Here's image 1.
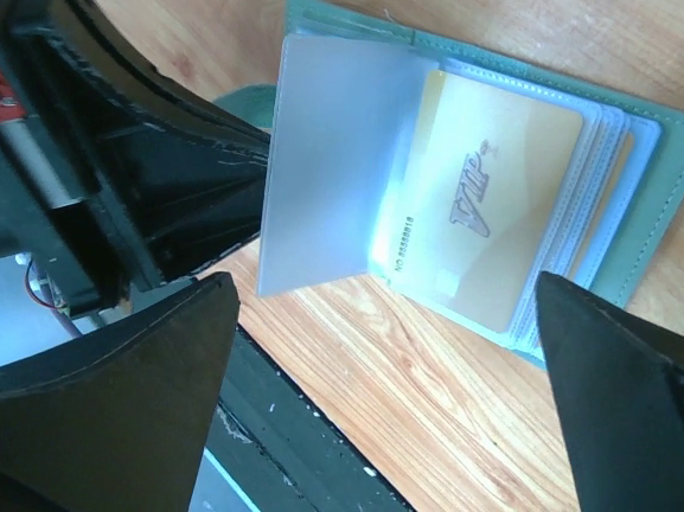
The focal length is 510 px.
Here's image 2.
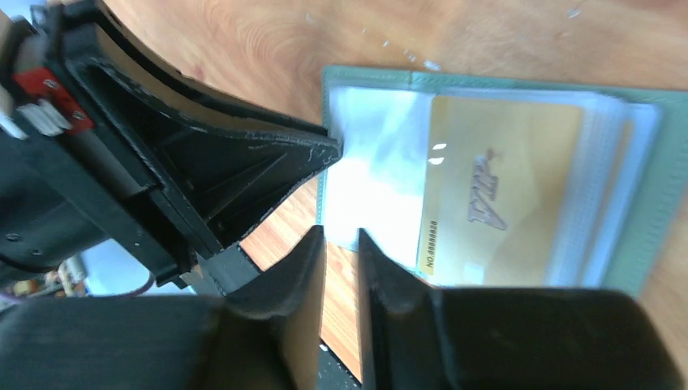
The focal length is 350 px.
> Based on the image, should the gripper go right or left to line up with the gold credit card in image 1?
right
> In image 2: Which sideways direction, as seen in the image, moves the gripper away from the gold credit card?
left
